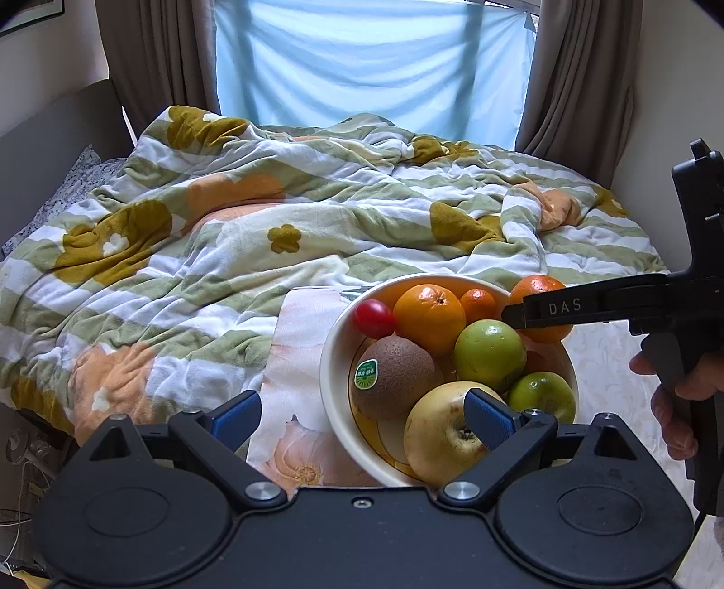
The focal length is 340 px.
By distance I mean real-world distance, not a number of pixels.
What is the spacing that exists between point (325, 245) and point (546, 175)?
2.755 ft

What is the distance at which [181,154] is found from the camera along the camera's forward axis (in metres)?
0.742

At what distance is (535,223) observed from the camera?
67.8 centimetres

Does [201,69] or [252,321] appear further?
[201,69]

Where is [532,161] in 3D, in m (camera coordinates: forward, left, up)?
(1.020, -0.622, 0.563)

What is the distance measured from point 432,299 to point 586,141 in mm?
1393

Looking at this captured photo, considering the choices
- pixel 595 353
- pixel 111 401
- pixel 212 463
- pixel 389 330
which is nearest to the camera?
pixel 212 463

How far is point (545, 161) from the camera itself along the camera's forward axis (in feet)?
3.518

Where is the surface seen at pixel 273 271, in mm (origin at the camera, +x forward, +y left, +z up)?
(592, 159, 82)

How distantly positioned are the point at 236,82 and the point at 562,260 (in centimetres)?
135.9

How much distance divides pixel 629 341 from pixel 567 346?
0.098 meters

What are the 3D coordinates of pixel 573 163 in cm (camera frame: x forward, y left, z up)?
(112.9, -90.6, 65.7)

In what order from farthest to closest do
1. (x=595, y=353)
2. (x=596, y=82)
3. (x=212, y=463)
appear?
1. (x=596, y=82)
2. (x=595, y=353)
3. (x=212, y=463)

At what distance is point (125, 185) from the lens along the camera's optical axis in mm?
674

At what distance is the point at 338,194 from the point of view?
750mm

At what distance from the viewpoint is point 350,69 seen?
106.8 centimetres

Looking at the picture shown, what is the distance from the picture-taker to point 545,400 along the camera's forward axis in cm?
18.3

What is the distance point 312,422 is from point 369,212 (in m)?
0.520

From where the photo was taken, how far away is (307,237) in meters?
0.622

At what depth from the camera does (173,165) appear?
73.5cm

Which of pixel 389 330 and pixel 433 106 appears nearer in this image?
pixel 389 330

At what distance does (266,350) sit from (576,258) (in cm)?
71.4

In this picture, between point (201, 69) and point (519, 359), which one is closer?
point (519, 359)
